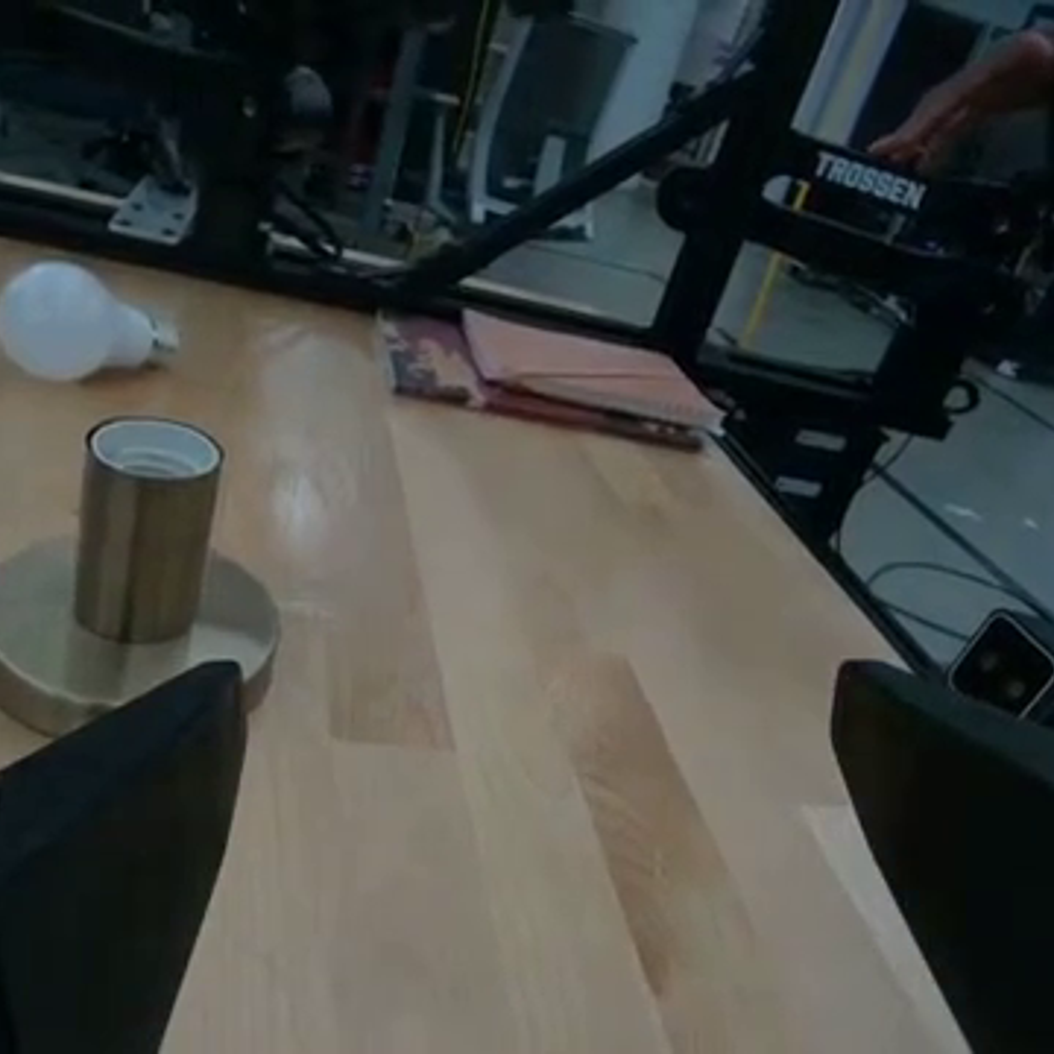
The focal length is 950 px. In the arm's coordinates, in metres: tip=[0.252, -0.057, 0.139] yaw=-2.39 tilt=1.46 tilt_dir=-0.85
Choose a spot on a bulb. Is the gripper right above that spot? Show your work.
Bulb: pixel (71, 323)
Spot straight below the gripper: below the image
Offset right in the image ~ -0.183 m
Offset up in the image ~ 0.376 m
Image right, in the arm's axes = (cos(yaw), sin(yaw)) = (cos(-2.39), sin(-2.39)) = (-0.731, -0.683)
Image up, in the arm's axes = (-sin(yaw), cos(yaw)) = (0.683, -0.731)
Move = offset right * image right + offset up * image up = -0.183 * (-0.731, -0.683) + 0.376 * (0.683, -0.731) = (0.391, -0.150) m
Target = tip + move = (0.252, -0.057) + (0.391, -0.150) = (0.643, -0.207) m
Length of the move = sqrt(0.391**2 + (-0.150)**2) = 0.419 m
Lined up (within 0.02 m)? 0.419 >= 0.02, so no
